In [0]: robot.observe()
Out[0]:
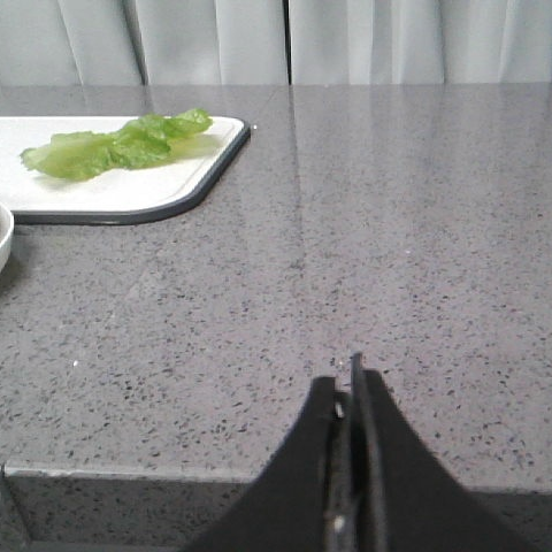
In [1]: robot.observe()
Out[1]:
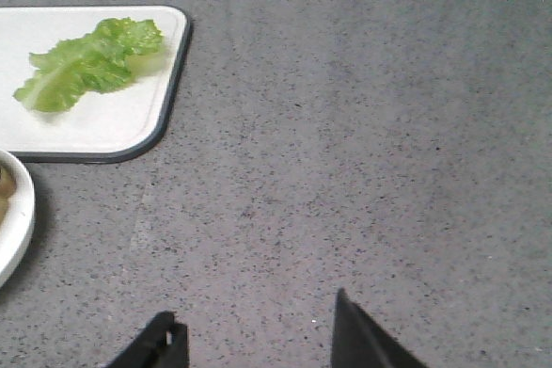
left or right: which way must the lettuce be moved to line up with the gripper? right
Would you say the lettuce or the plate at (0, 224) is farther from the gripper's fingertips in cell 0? lettuce
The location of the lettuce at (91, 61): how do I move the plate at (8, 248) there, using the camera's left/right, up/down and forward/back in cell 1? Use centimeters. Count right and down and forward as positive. (+2.2, -17.1, +11.3)
